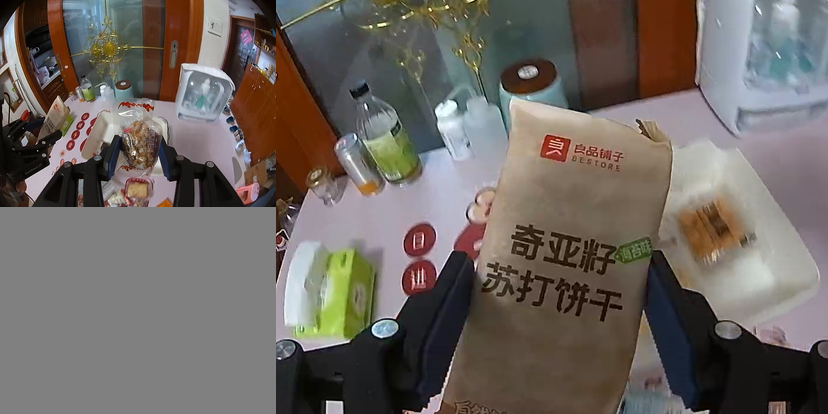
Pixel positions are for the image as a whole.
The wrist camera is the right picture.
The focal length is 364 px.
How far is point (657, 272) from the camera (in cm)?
10.3
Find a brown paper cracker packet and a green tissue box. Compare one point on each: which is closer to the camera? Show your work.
Brown paper cracker packet: at (571, 240), depth ≈ 11.3 cm
Green tissue box: at (340, 288), depth ≈ 39.4 cm
Comparison: 11.3 < 39.4
Closer to the camera: brown paper cracker packet
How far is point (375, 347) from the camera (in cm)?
6.9
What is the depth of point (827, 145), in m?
0.521
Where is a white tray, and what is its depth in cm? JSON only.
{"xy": [748, 240], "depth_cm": 38.5}
